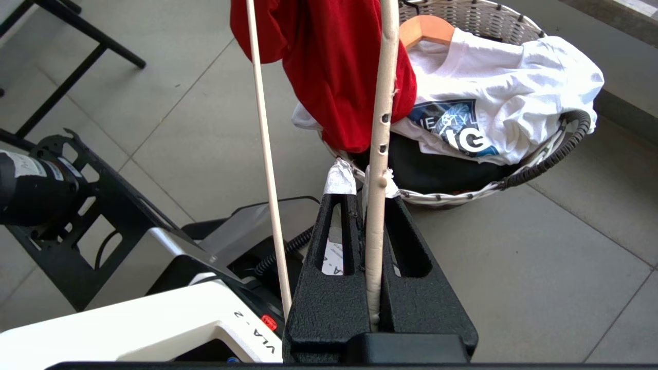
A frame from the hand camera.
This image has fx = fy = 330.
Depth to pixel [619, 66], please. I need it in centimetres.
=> around 65.3 cm
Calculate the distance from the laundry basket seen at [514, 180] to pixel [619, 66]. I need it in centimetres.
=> around 45.1 cm
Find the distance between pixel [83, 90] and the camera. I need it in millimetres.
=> around 1087 mm
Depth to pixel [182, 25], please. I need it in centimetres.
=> around 106.4 cm
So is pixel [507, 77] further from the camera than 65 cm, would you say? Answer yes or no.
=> no
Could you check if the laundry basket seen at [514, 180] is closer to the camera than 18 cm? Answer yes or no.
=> no
